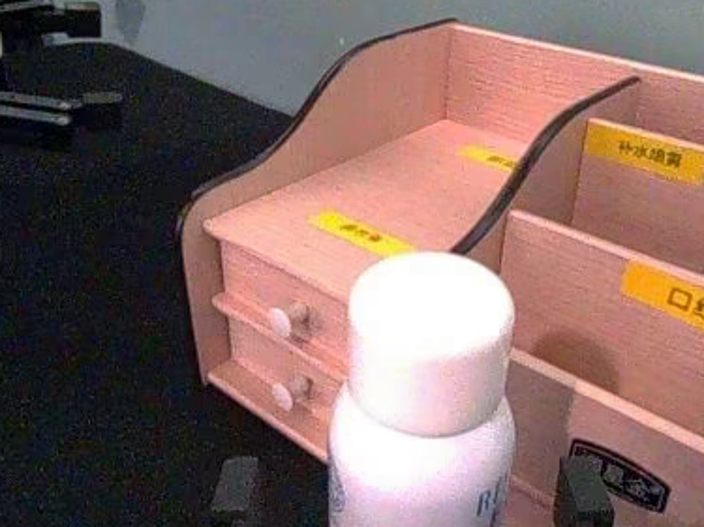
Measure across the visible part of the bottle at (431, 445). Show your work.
Physical size ≈ 4.2 cm
Edge pixels: (329, 445), (515, 445)
Size in pixels = 515 − 329 = 186 px
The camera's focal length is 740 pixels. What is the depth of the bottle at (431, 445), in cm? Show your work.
Depth = focal length × physical size ÷ size in pixels = 740 × 4.2 ÷ 186 = 16.7 cm
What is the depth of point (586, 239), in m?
0.260
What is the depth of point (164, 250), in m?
0.455
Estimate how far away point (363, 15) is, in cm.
56.0
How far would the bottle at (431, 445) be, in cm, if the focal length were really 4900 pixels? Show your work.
Depth = focal length × physical size ÷ size in pixels = 4900 × 4.2 ÷ 186 = 110.6 cm
